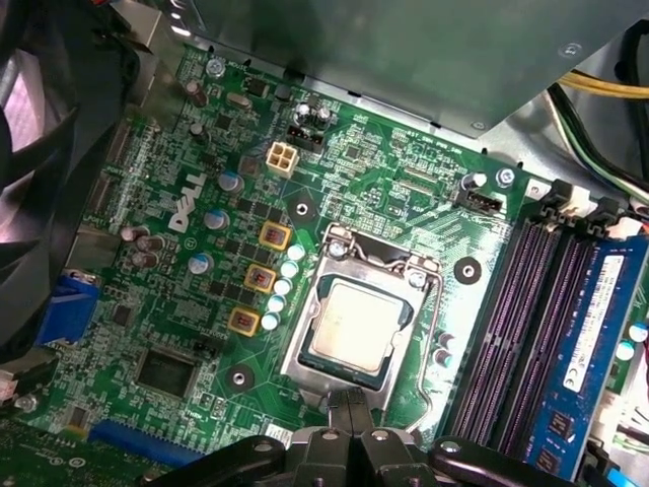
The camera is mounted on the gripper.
Find which of the fan at pixel (41, 152) and the metal-framed socket at pixel (304, 340) lies farther from the camera.
metal-framed socket
Estimate the real-world distance between the metal cage at pixel (406, 52) and the cpu at pixel (350, 325). In inches, please.
4.1
Does pixel (373, 171) appear closer to the camera than the metal cage at pixel (406, 52) in this picture? Yes or no?
no
distance from camera to the green motherboard at pixel (152, 305)? In inches, please.
6.6
What depth would a depth sensor at the camera report for pixel (187, 16)? In inches, please.
6.5
